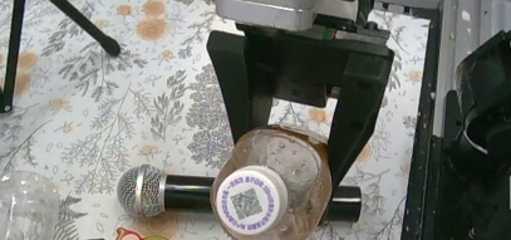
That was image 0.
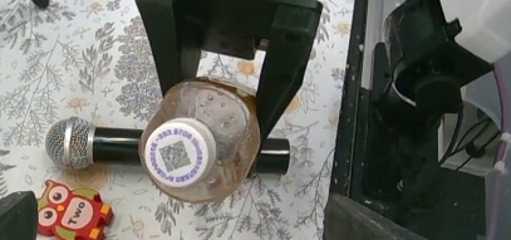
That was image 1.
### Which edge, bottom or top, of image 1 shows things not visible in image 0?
Bottom

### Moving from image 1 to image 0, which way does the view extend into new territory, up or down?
Up

